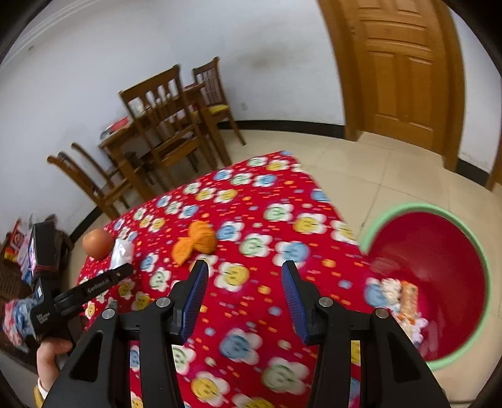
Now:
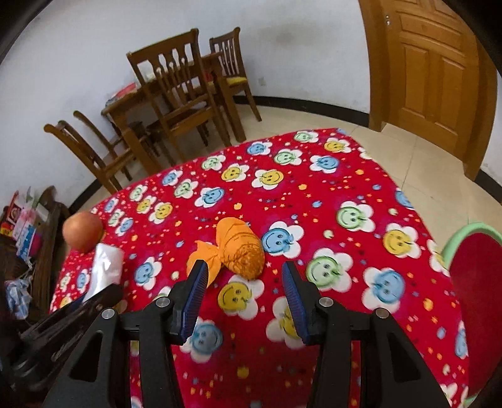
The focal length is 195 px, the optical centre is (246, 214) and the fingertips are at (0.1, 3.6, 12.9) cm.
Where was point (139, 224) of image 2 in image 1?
[142, 234]
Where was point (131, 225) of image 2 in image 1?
[136, 236]
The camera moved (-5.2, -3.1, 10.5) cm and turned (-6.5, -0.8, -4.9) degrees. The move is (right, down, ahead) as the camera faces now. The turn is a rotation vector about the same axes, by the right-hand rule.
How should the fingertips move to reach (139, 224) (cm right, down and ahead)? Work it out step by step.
Same point in image 1: (142, 234)
Lens distortion: large, but it has little effect on this depth
With the camera's turn undone = (142, 234) rotated by (6.5, 0.8, 4.9) degrees = (145, 203)
Shift in y = 203 - 224 = -21 px
Pixels from centre = 203 - 214 = -11 px
Depth = (focal length * move down - pixels from centre * move ahead) / shift = (195 * (-3.1) - (-11) * 10.5) / (-21) = (-604.5 - (-115.5)) / (-21) = -489 / (-21) = 23.3 cm
Right of the camera ~ -14.5 cm
Down from the camera ~ 1.3 cm
Offset = (right, down, depth) - fingertips = (-14.5, 1.3, 23.3) - (0.1, 3.6, 12.9) = (-14.6, -2.3, 10.4) cm
Between the fingers? no
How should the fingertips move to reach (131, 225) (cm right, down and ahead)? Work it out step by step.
Same point in image 1: (136, 236)
Lens distortion: large, but it has little effect on this depth
With the camera's turn undone = (136, 236) rotated by (6.5, 0.8, 4.9) degrees = (139, 204)
Shift in y = 204 - 225 = -21 px
Pixels from centre = 204 - 214 = -10 px
Depth = (focal length * move down - pixels from centre * move ahead) / shift = (195 * (-3.1) - (-10) * 10.5) / (-21) = (-604.5 - (-105)) / (-21) = -499.5 / (-21) = 23.8 cm
Right of the camera ~ -16.1 cm
Down from the camera ~ 1.5 cm
Offset = (right, down, depth) - fingertips = (-16.1, 1.5, 23.8) - (0.1, 3.6, 12.9) = (-16.2, -2.1, 10.9) cm
Between the fingers? no
